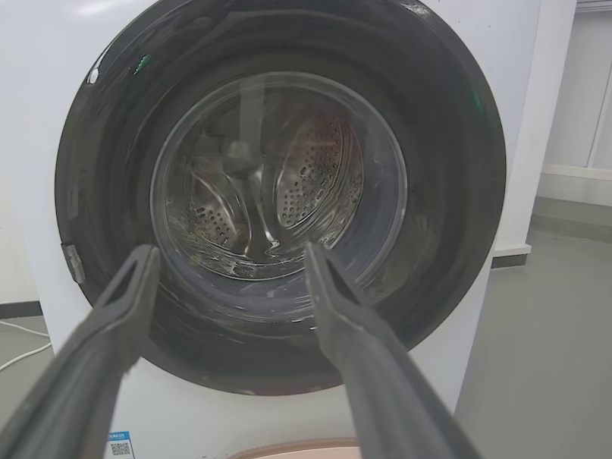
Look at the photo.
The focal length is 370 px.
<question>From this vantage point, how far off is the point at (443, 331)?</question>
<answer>Roughly 59.5 cm.</answer>
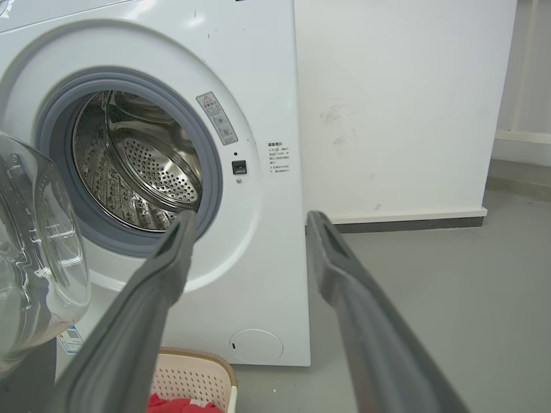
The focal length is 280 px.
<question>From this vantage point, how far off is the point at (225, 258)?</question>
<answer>Roughly 52.8 cm.</answer>
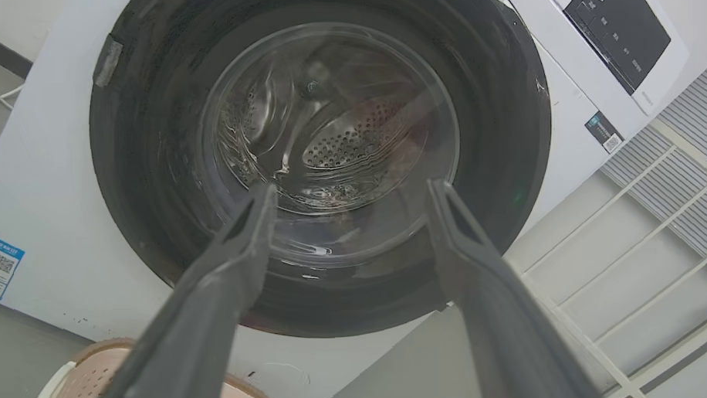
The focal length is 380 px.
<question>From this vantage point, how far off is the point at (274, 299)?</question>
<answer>Roughly 50.3 cm.</answer>
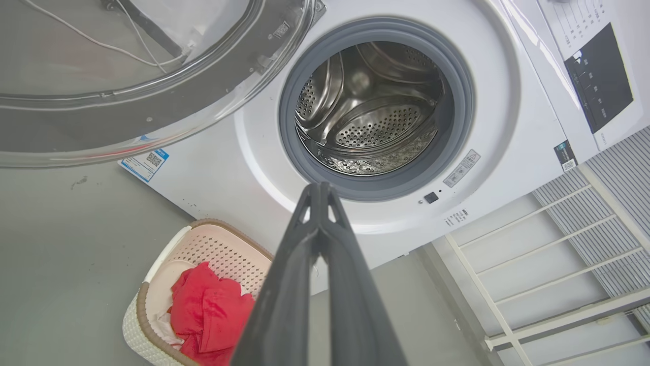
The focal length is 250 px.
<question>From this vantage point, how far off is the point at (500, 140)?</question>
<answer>Roughly 44.1 cm.</answer>
